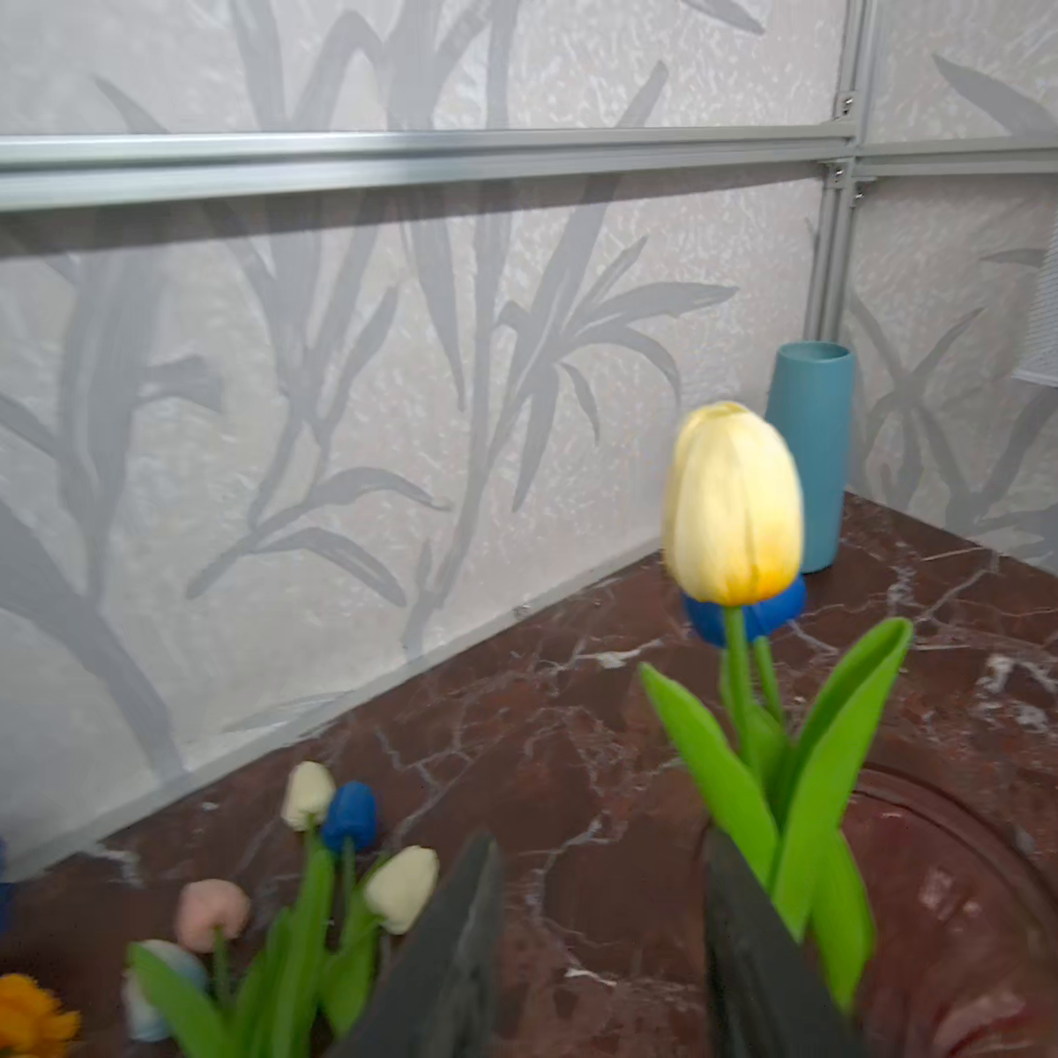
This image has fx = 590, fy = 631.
To swap the yellow tulip @ (x=735, y=494) and the orange bloom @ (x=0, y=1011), which way should someone at the camera slide the yellow tulip @ (x=735, y=494), right or left?

left

In this frame rotated by 180 degrees, is the pink tulip @ (x=212, y=901) to the left or right of the orange bloom?

left

Always grabbing the leftmost remaining item in view, which of the white tulip @ (x=400, y=887) or the yellow tulip @ (x=735, y=494) gets picked second?

the yellow tulip

A curtain drawn sideways across the camera's view hides the pink tulip @ (x=212, y=901) sooner than the white tulip @ (x=400, y=887). Was it drawn from the right or left?

left

Is `depth(the white tulip @ (x=400, y=887)) - depth(the yellow tulip @ (x=735, y=494))` negative or positive?

positive

If the orange bloom were moved to exactly where the yellow tulip @ (x=735, y=494) is, would it look smaller in the photo?

no

